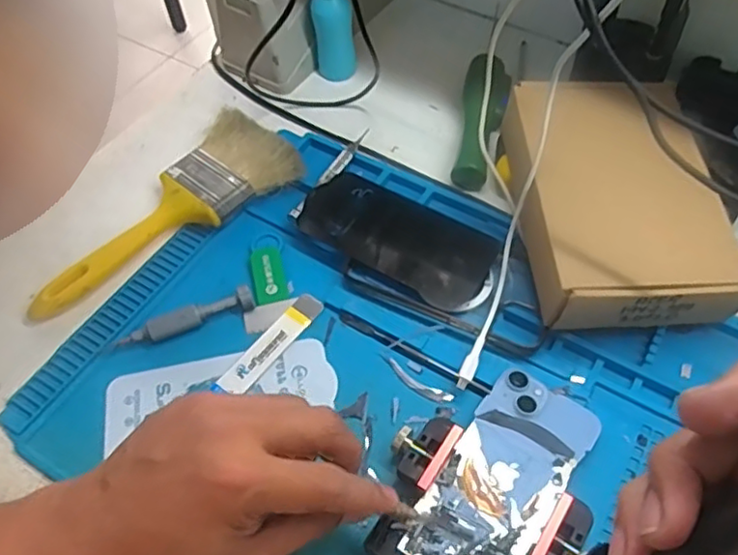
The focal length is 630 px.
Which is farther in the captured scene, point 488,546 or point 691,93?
point 691,93

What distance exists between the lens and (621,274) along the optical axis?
1.248 feet

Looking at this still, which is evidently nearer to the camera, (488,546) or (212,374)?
(488,546)

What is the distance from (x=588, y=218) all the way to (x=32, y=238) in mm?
407

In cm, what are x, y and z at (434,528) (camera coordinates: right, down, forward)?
(3.6, 13.7, 34.1)

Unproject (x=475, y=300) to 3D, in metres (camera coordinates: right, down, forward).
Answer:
(0.075, 0.016, 0.433)

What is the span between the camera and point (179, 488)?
27.3 centimetres

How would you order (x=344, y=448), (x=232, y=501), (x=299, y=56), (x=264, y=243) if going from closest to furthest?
(x=232, y=501) → (x=344, y=448) → (x=264, y=243) → (x=299, y=56)

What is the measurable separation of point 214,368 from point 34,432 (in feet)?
0.384

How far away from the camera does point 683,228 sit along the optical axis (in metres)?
0.400

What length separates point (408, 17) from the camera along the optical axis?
2.126 feet

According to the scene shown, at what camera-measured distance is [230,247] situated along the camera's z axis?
0.483m

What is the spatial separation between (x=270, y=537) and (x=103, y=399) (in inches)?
7.07

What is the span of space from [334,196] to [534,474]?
0.817 feet

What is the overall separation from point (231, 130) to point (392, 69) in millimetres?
171

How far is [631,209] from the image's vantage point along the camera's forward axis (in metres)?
0.411

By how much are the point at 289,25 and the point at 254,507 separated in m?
0.425

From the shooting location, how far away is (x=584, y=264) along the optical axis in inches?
15.12

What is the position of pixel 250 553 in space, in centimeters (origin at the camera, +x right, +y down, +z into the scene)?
(-5.5, 12.8, 29.4)

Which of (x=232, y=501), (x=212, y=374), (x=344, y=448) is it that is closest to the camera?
(x=232, y=501)

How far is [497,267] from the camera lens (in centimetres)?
44.0

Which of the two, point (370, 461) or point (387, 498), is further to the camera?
point (370, 461)

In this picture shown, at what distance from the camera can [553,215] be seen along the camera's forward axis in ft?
1.326
